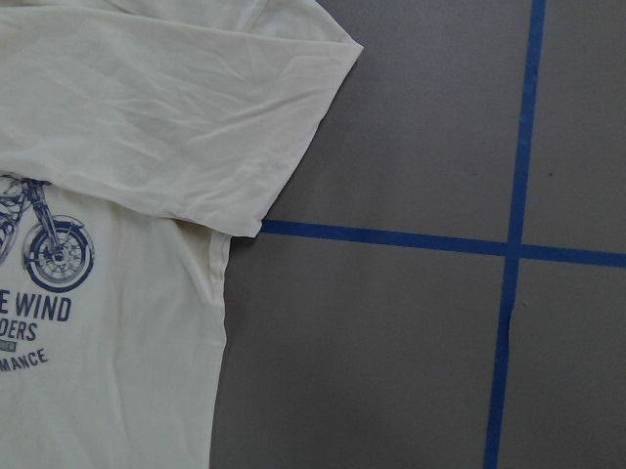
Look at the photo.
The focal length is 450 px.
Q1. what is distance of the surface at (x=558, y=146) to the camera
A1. 0.323 m

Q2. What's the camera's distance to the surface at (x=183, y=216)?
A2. 0.311 m

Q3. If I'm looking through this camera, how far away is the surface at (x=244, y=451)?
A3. 0.323 m

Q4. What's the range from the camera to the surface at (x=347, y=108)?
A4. 0.326 m

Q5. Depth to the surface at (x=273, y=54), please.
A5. 0.326 m

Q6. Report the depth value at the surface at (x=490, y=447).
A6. 0.320 m

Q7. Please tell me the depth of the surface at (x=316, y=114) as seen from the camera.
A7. 0.320 m

